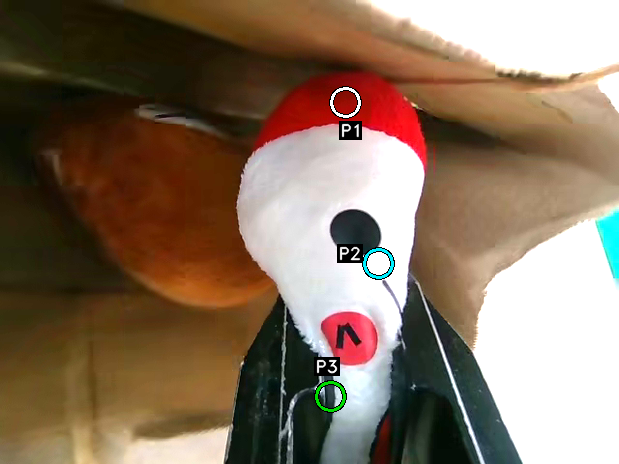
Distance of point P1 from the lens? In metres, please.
0.075 m
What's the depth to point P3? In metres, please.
0.063 m
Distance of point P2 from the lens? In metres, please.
0.064 m
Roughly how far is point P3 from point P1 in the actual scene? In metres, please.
0.054 m
